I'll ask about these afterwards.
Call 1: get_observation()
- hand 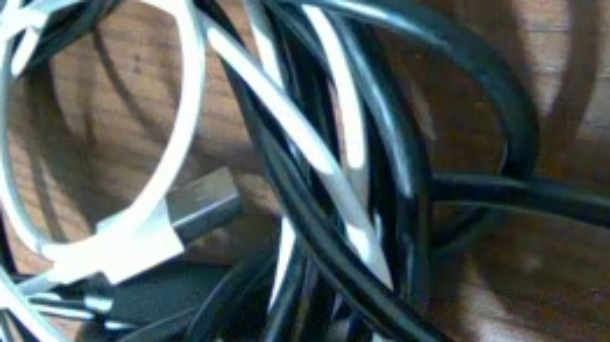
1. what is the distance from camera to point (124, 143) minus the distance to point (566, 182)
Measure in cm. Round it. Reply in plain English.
Around 6 centimeters, I think.
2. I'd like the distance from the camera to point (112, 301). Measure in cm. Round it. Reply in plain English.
14 centimeters, roughly.
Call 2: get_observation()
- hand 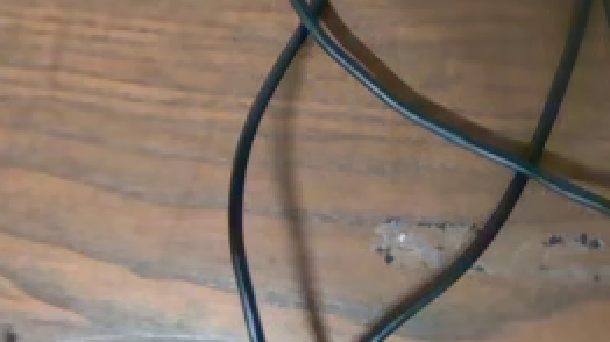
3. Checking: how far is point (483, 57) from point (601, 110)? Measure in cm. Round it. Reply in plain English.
It comes to 4 centimeters.
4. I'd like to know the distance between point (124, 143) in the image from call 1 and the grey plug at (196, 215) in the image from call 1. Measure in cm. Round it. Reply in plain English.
Straight line: 4 centimeters.
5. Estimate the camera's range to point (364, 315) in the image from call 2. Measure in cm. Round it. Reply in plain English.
26 centimeters.
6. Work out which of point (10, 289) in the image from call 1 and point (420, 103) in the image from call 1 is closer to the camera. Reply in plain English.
The nearer one is point (420, 103) in the image from call 1.
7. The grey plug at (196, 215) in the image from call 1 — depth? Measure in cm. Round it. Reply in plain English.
That's 13 centimeters.
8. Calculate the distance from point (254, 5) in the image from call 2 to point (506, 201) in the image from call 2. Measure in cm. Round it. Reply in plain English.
Close to 11 centimeters.
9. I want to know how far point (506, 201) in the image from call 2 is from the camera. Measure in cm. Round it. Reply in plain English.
Somewhere near 25 centimeters.
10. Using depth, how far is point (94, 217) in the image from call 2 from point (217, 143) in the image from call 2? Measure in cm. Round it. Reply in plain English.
Close to 5 centimeters.
